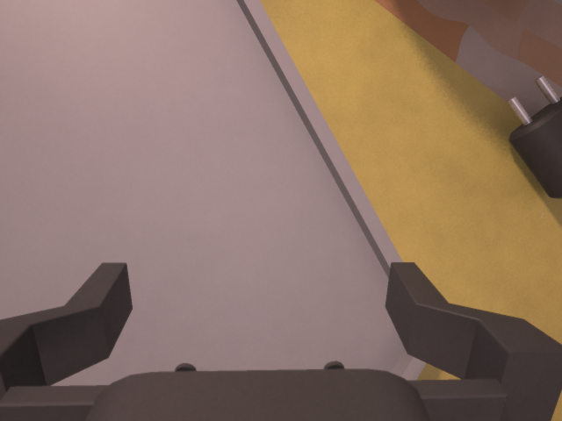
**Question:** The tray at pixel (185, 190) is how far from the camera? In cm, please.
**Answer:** 19.3 centimeters.

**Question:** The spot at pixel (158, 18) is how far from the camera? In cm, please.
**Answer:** 19.7 centimeters.

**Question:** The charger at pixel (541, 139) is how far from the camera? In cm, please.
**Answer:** 19.5 centimeters.

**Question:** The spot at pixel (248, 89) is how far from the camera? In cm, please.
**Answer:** 20.0 centimeters.

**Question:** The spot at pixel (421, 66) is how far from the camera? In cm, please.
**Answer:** 21.4 centimeters.

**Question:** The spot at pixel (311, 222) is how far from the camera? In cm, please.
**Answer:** 19.8 centimeters.

